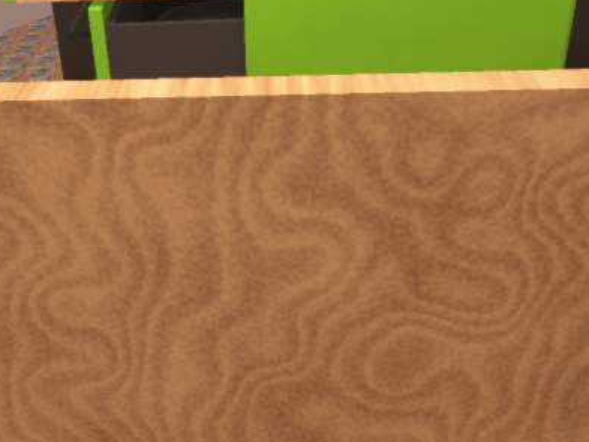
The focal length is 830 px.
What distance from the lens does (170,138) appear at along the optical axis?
1.160ft

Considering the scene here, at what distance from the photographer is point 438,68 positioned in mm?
758

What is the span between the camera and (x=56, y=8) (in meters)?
1.541

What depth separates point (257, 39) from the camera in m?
0.733

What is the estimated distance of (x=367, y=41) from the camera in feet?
2.430

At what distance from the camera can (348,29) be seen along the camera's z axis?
734 mm

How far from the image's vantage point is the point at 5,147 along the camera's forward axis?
354 millimetres

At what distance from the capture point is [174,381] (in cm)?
42.7

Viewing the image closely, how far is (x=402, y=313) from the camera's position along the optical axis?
1.334 feet
